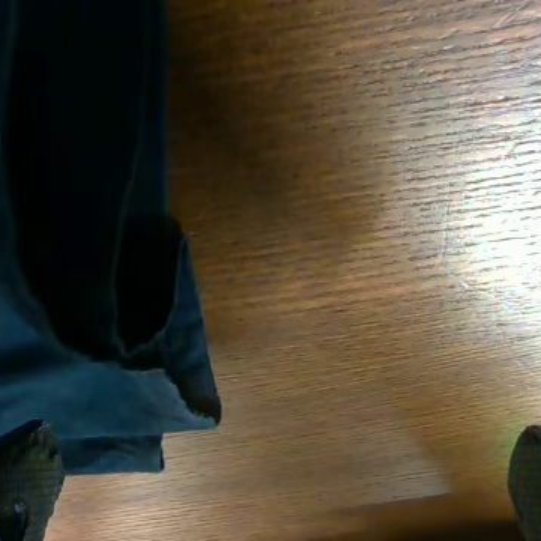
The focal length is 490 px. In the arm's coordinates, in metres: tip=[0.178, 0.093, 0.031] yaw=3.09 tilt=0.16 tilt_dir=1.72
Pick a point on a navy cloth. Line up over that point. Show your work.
Navy cloth: at (5, 302)
Spot straight below the gripper: (281, 309)
Offset right in the image ≈ -0.070 m
Offset up in the image ≈ 0.005 m
Image right, in the arm's axes = (cos(yaw), sin(yaw)) = (cos(3.09), sin(3.09)) = (-0.999, 0.052)
Image up, in the arm's axes = (-sin(yaw), cos(yaw)) = (-0.052, -0.999)
Move = offset right × image right + offset up × image up = -0.070 × (-0.999, 0.052) + 0.005 × (-0.052, -0.999) = (0.070, -0.009) m
Goal = tip + move = (0.178, 0.093) + (0.070, -0.009) = (0.248, 0.084) m
Length of the move = √(0.070² + (-0.009)²) = 0.071 m
Lined up already (within 0.02 m)? 0.071 ≥ 0.02, so no
